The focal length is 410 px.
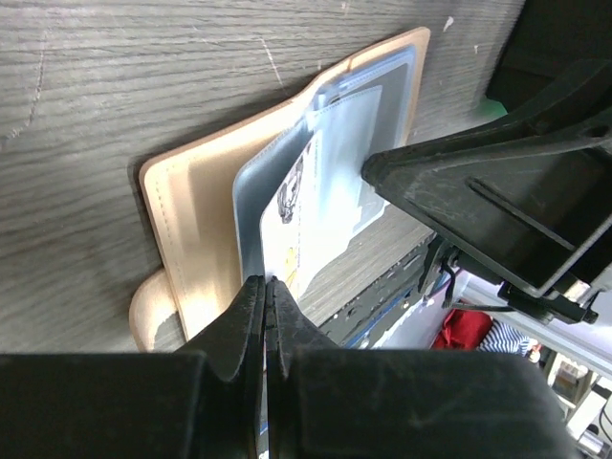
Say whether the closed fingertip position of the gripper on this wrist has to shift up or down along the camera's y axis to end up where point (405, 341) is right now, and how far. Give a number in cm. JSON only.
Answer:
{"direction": "down", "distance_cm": 13.9}

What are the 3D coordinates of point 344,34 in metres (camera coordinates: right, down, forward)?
(0.015, -0.074, 0.160)

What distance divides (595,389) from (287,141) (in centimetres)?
99.9

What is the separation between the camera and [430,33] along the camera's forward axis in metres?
0.22

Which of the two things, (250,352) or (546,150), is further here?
(546,150)

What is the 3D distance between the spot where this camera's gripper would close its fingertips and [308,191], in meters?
0.04

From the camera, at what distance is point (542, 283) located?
174 mm

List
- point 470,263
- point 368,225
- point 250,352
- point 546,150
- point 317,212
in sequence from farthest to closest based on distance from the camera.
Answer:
point 470,263, point 368,225, point 317,212, point 546,150, point 250,352

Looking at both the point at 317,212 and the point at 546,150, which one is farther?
the point at 317,212

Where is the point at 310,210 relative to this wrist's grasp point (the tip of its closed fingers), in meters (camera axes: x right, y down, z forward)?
(0.017, -0.027, 0.028)

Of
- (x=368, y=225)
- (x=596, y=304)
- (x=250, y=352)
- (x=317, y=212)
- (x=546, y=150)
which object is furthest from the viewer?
(x=596, y=304)

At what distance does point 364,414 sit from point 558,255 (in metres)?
0.17

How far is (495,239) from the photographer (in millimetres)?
181

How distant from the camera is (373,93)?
19.0cm

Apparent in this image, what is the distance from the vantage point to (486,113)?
0.38m

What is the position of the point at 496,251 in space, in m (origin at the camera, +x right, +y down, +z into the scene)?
(0.081, 0.010, 0.183)

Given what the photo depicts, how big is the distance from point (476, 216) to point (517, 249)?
0.02 metres

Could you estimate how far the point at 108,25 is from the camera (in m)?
0.09

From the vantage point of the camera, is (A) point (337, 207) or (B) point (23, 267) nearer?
(B) point (23, 267)

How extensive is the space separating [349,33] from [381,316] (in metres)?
0.29

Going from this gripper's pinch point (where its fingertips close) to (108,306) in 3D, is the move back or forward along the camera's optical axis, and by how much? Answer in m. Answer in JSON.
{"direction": "back", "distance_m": 0.025}

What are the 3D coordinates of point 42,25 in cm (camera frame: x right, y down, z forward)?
(-5.2, -4.1, 7.7)

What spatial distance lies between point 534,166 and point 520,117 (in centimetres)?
4.3

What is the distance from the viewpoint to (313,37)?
146 millimetres

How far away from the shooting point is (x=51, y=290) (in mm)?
105

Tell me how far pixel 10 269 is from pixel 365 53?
0.15m

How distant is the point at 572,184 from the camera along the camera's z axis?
6.81 inches
